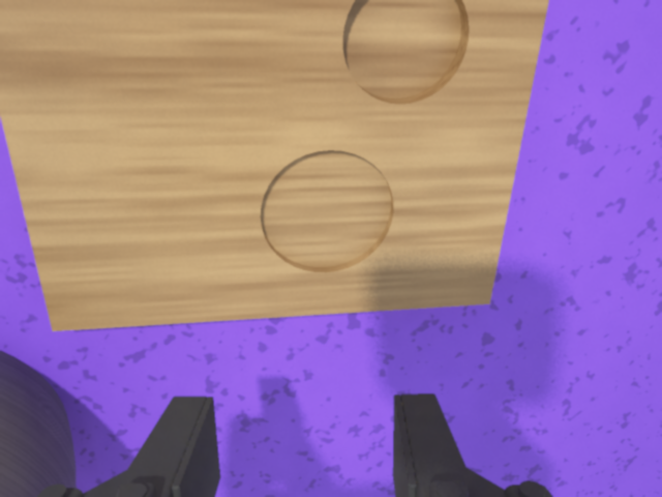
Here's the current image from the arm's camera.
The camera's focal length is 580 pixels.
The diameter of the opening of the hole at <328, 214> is 4 centimetres.
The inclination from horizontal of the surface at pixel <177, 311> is 0°.
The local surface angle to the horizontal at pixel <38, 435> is 81°.
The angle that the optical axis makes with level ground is 60°.
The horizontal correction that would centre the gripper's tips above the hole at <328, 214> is 4 centimetres.
